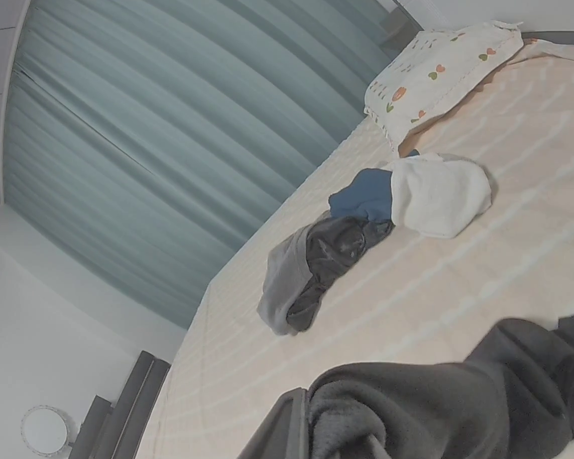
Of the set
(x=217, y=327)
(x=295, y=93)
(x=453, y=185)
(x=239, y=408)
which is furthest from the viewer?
(x=295, y=93)

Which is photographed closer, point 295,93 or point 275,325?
point 275,325

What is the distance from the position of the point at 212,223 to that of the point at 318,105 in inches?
44.41

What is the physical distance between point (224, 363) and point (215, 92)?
1439mm

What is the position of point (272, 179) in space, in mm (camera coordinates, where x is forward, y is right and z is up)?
(1703, -93, 331)

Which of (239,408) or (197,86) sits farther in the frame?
(197,86)

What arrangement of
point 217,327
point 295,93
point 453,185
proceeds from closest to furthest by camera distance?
point 453,185 → point 217,327 → point 295,93

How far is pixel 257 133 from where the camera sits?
5.105 feet

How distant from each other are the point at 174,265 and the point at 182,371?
1386 mm

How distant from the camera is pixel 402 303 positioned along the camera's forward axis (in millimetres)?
331

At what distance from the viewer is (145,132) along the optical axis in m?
1.624

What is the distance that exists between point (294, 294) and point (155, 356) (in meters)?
2.734

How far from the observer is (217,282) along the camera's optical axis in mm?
1596

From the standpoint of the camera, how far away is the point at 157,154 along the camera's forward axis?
1704 mm

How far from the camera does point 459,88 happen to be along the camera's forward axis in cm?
48.8

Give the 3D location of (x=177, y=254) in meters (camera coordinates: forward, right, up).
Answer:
(2.189, -0.967, -0.209)

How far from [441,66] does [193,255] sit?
2121 millimetres

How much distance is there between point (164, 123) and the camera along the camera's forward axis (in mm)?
1577

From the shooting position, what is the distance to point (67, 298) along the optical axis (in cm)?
220.5

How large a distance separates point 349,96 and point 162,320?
2894 millimetres

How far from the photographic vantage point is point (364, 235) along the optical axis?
48.8cm

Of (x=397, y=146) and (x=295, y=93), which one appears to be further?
(x=295, y=93)

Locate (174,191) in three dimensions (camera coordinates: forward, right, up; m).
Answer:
(1.846, -0.832, 0.287)
